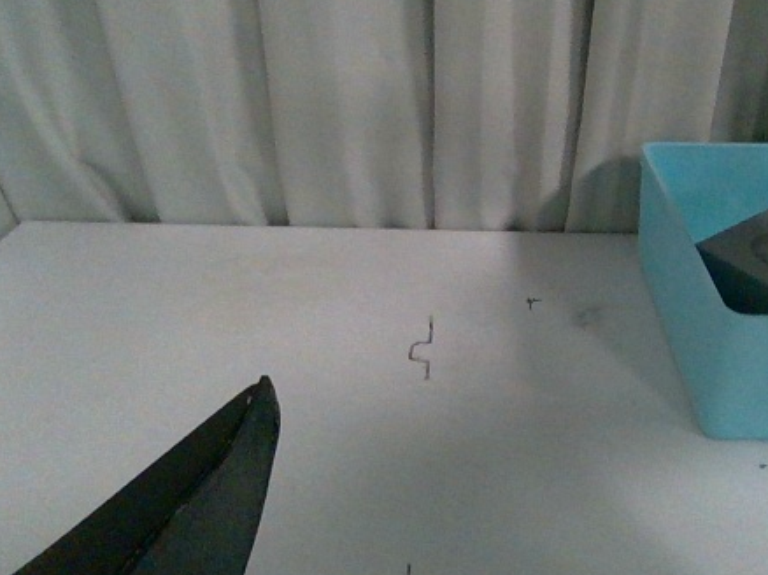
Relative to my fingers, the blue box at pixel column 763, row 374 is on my right.
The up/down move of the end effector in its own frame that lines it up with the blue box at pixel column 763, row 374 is 7.6 inches down.
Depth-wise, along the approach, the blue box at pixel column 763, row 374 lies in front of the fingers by 9.0 inches.
